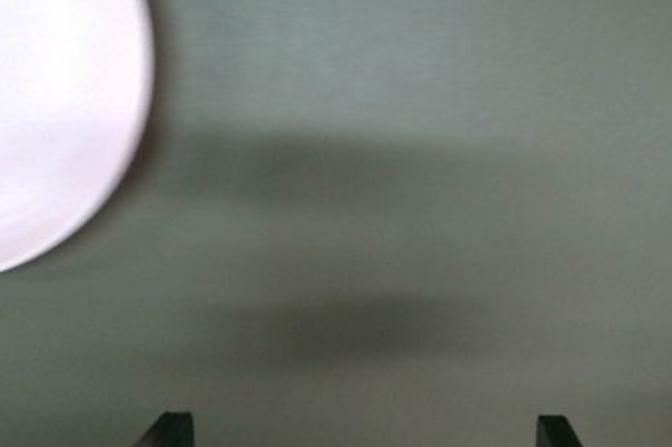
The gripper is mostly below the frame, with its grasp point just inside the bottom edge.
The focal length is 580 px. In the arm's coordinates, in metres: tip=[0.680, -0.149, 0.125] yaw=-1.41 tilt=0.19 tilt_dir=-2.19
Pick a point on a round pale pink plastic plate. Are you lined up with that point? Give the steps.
Round pale pink plastic plate: pixel (36, 38)
Where the gripper would land: (347, 274)
Offset right in the image ≈ -0.127 m
Offset up in the image ≈ 0.116 m
Image right, in the arm's axes = (cos(yaw), sin(yaw)) = (cos(-1.41), sin(-1.41)) = (0.160, -0.987)
Image up, in the arm's axes = (-sin(yaw), cos(yaw)) = (0.987, 0.160)
Move = offset right · image right + offset up · image up = -0.127 · (0.160, -0.987) + 0.116 · (0.987, 0.160) = (0.094, 0.144) m
Goal = tip + move = (0.680, -0.149) + (0.094, 0.144) = (0.774, -0.005) m
Length of the move = √(0.094² + 0.144²) = 0.172 m
Lined up (within 0.02 m)? 0.172 ≥ 0.02, so no
